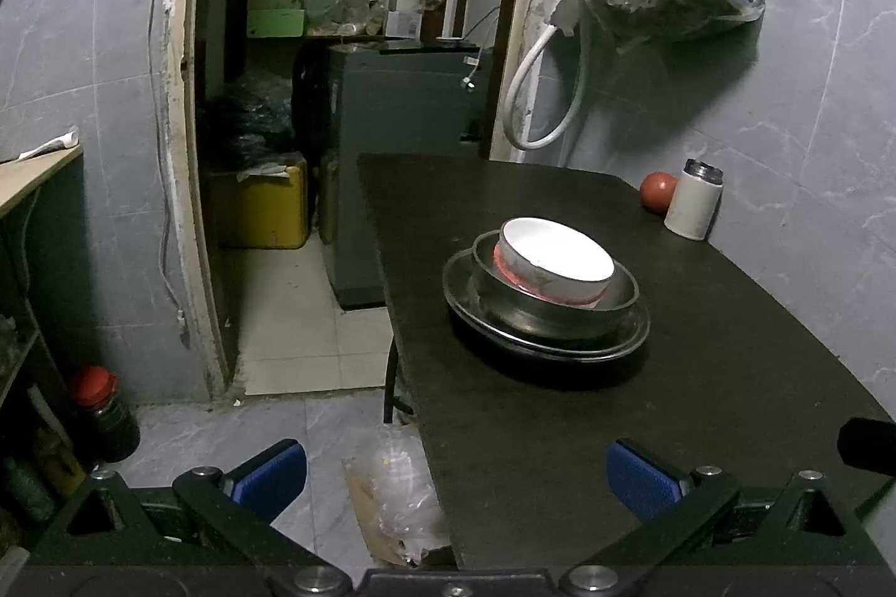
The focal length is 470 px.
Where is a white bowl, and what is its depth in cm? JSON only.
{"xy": [547, 259], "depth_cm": 31.6}
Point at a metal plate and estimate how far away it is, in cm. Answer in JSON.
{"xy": [459, 293], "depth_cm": 34.4}
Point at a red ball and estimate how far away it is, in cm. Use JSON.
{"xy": [658, 186], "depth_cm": 63.9}
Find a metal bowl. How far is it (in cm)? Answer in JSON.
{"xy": [526, 313], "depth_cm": 31.3}
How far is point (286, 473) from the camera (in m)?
0.123
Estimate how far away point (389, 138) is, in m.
1.260
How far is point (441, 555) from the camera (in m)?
0.628
